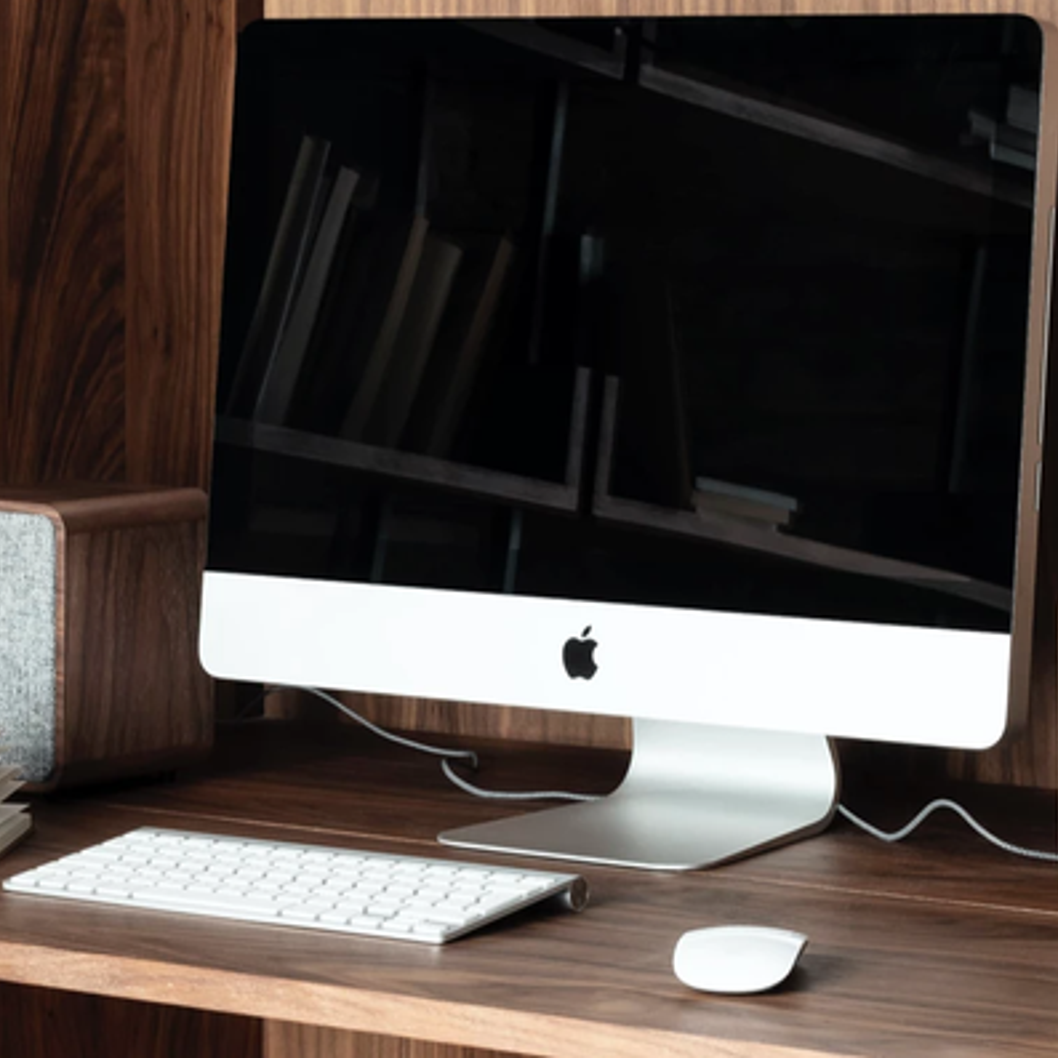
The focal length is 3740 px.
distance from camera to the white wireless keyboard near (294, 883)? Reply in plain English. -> Looks like 1.80 meters.
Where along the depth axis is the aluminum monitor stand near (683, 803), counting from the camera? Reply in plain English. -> Roughly 2.00 meters from the viewpoint.
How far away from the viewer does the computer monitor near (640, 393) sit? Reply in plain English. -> 1.95 meters.
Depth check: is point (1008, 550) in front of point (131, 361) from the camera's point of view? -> Yes.
